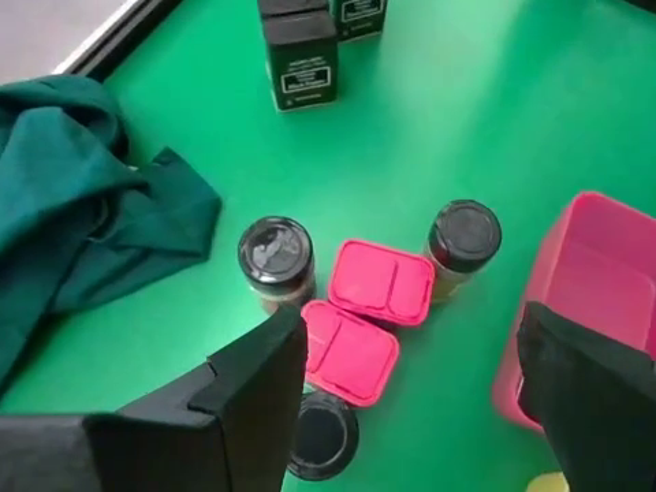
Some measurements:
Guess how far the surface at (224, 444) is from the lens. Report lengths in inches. 2.4 inches.
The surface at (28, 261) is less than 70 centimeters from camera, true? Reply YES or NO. YES.
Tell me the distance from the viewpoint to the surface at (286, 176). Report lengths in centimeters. 40.9 centimeters.
